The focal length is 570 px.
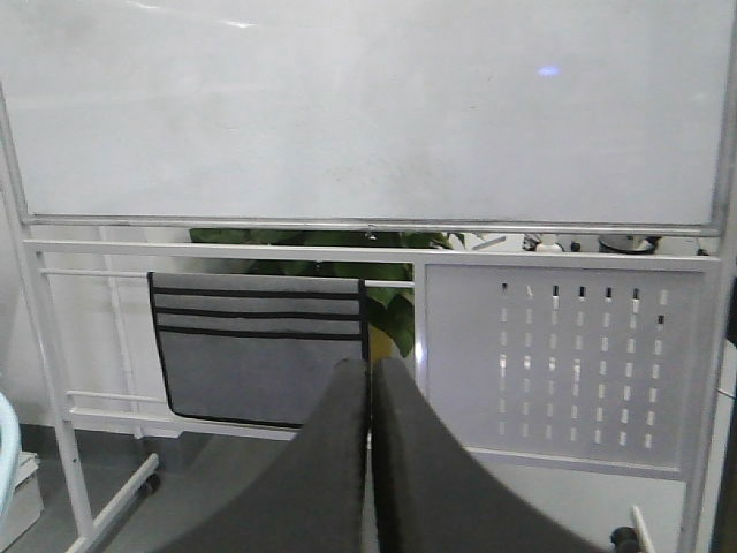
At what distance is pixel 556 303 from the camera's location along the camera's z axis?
0.907 meters

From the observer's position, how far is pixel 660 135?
807mm

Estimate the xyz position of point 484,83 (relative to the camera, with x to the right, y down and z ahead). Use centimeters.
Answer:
(17.3, -25.9, 83.6)

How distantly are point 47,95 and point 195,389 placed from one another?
22.88 inches

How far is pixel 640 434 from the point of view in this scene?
0.945m

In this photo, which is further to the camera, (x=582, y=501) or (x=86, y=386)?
(x=86, y=386)

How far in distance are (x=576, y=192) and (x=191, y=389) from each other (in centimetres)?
77.1

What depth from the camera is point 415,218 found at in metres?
0.914

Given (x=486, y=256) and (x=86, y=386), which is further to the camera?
(x=86, y=386)

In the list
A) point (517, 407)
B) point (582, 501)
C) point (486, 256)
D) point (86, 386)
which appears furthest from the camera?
point (86, 386)

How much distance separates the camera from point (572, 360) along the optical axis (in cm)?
93.2

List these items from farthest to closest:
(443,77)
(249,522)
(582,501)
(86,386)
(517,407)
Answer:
(86,386) → (582,501) → (517,407) → (443,77) → (249,522)

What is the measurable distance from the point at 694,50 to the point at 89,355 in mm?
1518

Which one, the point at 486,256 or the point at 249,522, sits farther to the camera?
the point at 486,256

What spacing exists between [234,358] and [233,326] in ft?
0.212

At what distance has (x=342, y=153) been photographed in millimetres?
904

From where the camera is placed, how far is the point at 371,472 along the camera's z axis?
11.1 centimetres

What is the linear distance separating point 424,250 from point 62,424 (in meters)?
0.846

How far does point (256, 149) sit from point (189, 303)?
1.023ft

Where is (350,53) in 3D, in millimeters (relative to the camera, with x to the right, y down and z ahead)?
(-23, -312, 861)

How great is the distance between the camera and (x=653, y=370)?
90.8 cm

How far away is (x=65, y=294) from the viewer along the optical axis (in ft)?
4.937

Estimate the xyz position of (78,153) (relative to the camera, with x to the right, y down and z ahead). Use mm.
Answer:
(-497, -186, 998)
